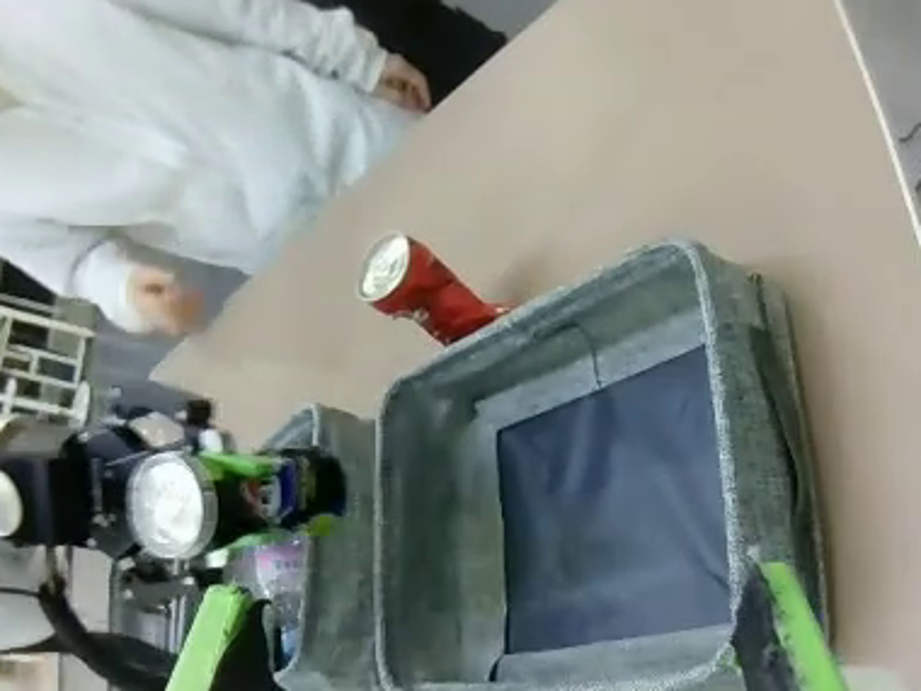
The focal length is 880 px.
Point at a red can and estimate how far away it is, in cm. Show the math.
Position in the image: (408, 282)
Opposite edges: (407, 315), (447, 267)
Span in pixels = sqrt((447 - 407)^2 + (315 - 267)^2) = 62 px
Real span ≈ 4.3 cm
Distance = focal length * real span / span in pixels = 880 * 4.3 / 62 = 61.0 cm
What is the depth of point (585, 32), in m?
0.659
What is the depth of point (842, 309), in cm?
43.8
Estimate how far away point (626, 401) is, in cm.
53.7
